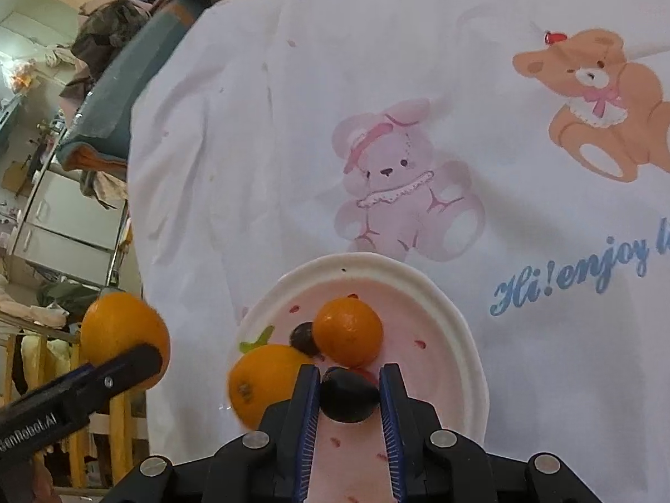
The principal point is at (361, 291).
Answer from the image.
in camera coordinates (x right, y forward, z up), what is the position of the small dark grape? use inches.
(0.0, 4.9, -1.6)
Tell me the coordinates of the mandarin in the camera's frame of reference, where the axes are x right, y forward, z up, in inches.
(0.0, 7.7, -1.0)
